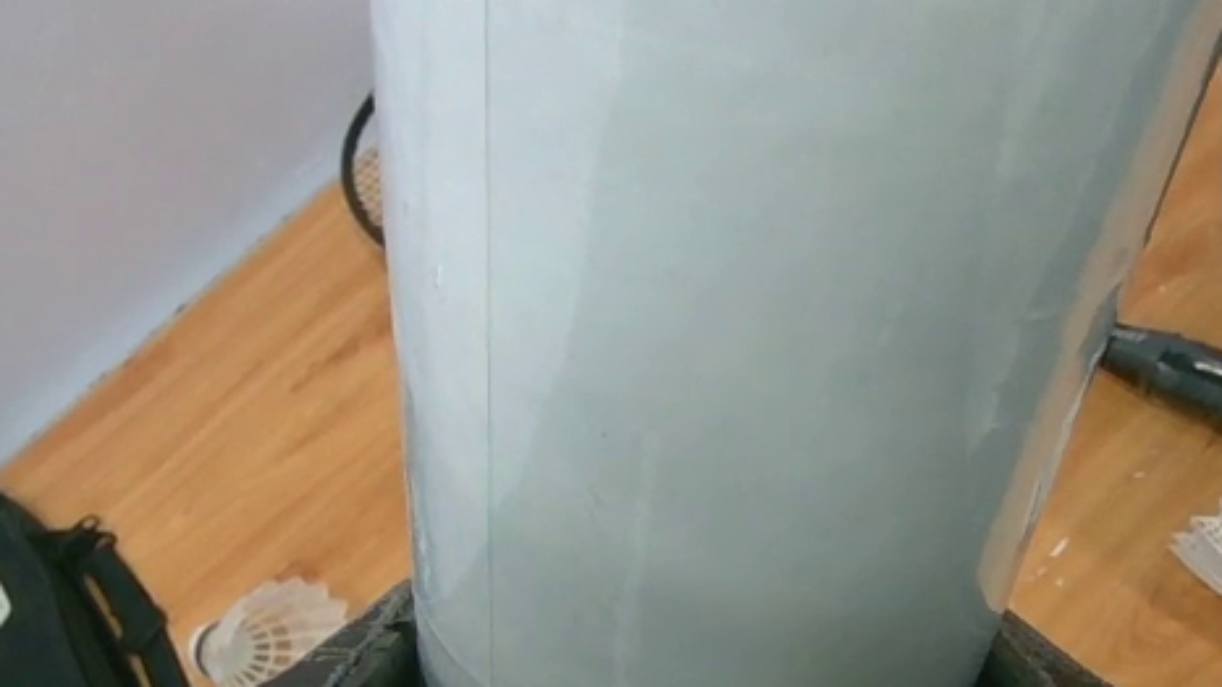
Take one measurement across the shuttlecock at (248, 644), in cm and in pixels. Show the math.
True size ~ 6.0 cm
Endpoints: (207, 675), (324, 590)
Apparent size = sqrt((324 - 207)**2 + (675 - 590)**2) = 145 px
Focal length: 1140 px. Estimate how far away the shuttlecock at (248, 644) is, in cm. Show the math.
Distance = focal length * true size / apparent size = 1140 * 6.0 / 145 = 47.2 cm
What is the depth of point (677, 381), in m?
0.08
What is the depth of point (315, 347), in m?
0.61
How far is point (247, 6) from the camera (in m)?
0.63
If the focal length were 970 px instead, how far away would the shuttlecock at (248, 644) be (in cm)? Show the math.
Distance = focal length * true size / apparent size = 970 * 6.0 / 145 = 40.1 cm
